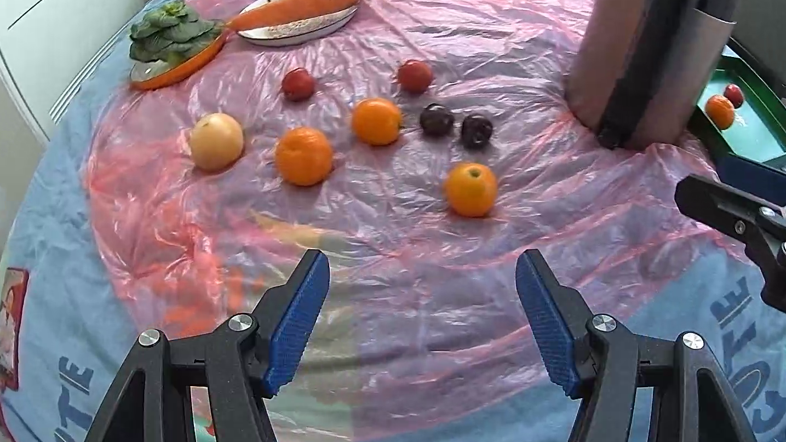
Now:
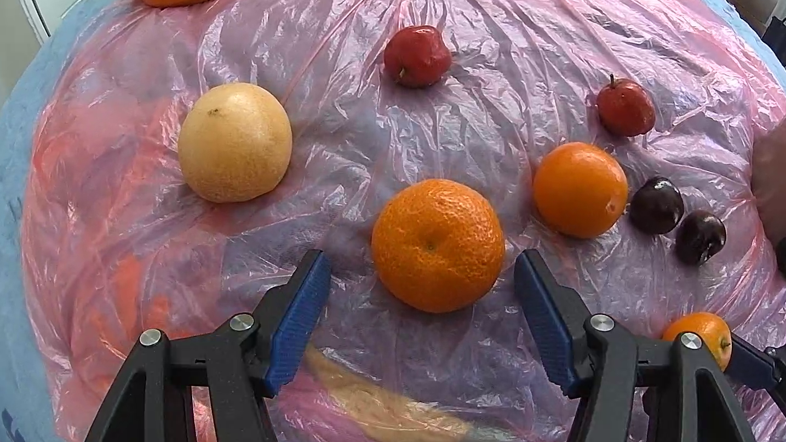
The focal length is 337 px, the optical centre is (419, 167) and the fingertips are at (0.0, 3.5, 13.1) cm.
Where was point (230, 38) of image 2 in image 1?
[204, 98]
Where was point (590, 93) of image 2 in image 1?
[395, 75]
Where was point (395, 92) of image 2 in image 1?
[290, 104]
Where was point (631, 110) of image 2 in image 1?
[410, 77]
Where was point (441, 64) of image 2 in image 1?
[308, 85]
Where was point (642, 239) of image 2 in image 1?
[431, 139]
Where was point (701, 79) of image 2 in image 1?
[503, 40]
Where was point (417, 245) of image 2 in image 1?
[287, 151]
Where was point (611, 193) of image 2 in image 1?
[387, 119]
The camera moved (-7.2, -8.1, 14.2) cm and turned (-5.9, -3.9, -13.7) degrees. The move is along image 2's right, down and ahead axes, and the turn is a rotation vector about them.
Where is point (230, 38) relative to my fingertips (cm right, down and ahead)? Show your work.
Match in image 1: (204, 98)
Lens distortion: too large to triangulate
Depth ≈ 17.1 cm
Right of the camera ≈ -11.5 cm
Down from the camera ≈ -7.9 cm
From the fingertips = (right, down, depth) - fingertips = (-11.5, -7.9, 17.1) - (0.0, 3.5, 13.1) = (-11.5, -11.4, 4.0) cm
Would closing now pinch that exact spot? no
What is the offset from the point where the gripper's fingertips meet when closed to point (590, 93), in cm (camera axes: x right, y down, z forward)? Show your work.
Match in image 1: (395, 75)
Lens distortion: too large to triangulate
Depth ≈ 17.0 cm
Right of the camera ≈ 9.7 cm
Down from the camera ≈ -4.2 cm
From the fingertips = (right, down, depth) - fingertips = (9.7, -4.2, 17.0) - (0.0, 3.5, 13.1) = (9.7, -7.7, 3.9) cm
Would closing now pinch that exact spot? no
